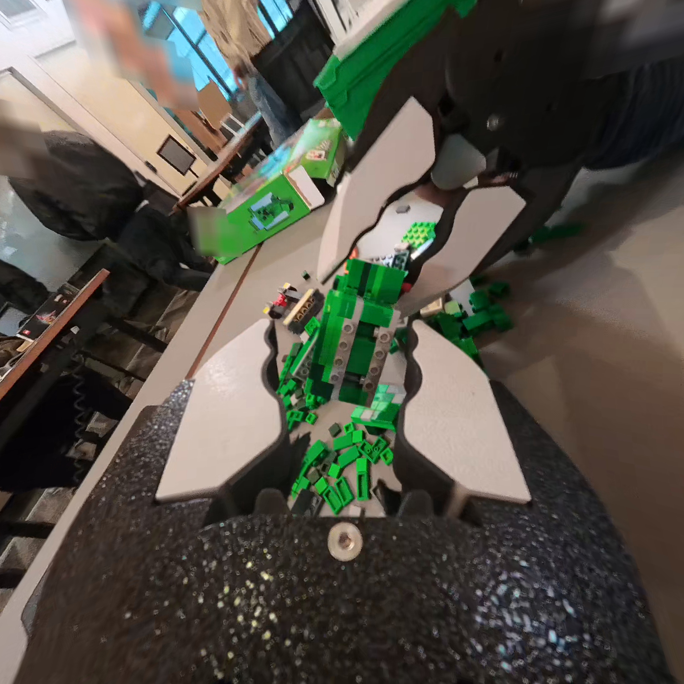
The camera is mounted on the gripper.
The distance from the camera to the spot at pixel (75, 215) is 144.6cm.
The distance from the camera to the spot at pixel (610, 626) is 4.4cm.
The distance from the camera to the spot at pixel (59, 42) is 320.0cm.
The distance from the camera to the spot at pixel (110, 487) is 6.1cm.
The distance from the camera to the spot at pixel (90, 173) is 144.5cm.
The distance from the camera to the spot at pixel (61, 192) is 138.8cm.
